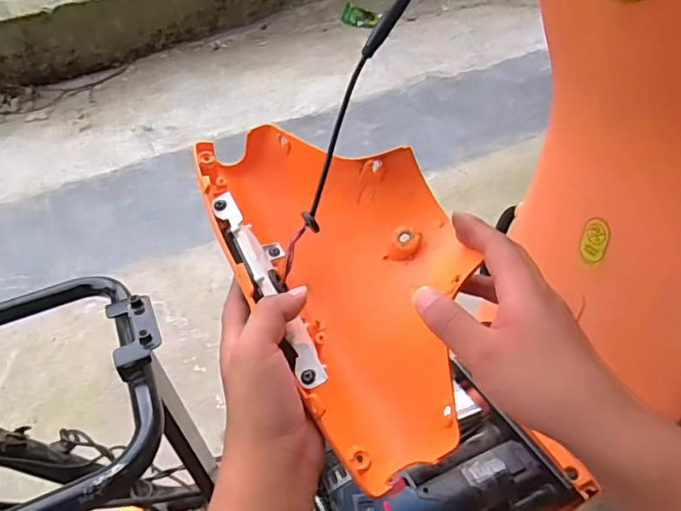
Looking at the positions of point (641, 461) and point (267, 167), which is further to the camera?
point (267, 167)

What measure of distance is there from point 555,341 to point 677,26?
32.8 centimetres

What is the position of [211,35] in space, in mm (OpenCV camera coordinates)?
(-533, -908, 2135)

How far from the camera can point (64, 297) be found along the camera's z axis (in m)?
0.429

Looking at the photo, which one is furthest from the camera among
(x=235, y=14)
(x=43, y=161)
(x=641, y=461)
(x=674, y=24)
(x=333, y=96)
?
(x=235, y=14)

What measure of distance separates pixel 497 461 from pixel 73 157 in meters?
1.509

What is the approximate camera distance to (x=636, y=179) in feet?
1.742

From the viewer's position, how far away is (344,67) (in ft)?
6.253

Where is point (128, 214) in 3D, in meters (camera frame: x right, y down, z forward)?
(-0.576, -0.110, 1.392)

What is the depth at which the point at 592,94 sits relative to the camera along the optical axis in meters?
0.542

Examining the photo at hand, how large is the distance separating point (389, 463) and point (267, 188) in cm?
24.9

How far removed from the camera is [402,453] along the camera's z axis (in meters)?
0.348

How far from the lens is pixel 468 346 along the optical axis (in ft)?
0.995

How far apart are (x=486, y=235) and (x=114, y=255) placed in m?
1.134

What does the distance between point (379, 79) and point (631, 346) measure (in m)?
1.547

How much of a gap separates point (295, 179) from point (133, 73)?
72.25 inches

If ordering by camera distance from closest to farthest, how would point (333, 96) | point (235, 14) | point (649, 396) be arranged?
point (649, 396) → point (333, 96) → point (235, 14)

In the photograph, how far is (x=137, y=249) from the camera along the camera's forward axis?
129.1cm

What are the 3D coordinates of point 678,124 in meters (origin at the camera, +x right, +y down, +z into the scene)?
(0.305, -0.119, 0.479)

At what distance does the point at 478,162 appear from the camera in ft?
4.997

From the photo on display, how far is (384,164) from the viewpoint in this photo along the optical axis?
1.363 feet

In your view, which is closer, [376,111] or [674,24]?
[674,24]

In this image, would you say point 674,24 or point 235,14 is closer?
point 674,24
